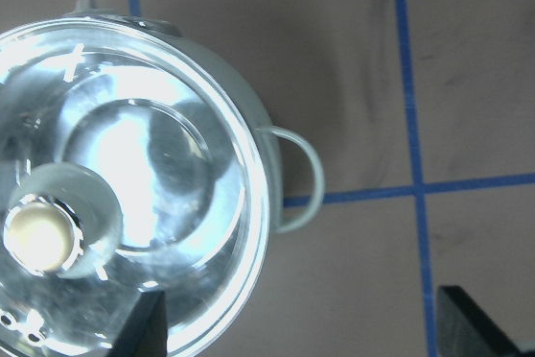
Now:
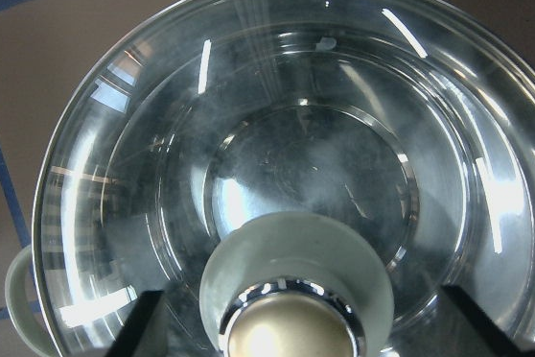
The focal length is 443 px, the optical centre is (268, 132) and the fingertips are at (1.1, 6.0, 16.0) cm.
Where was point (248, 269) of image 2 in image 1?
[45, 188]
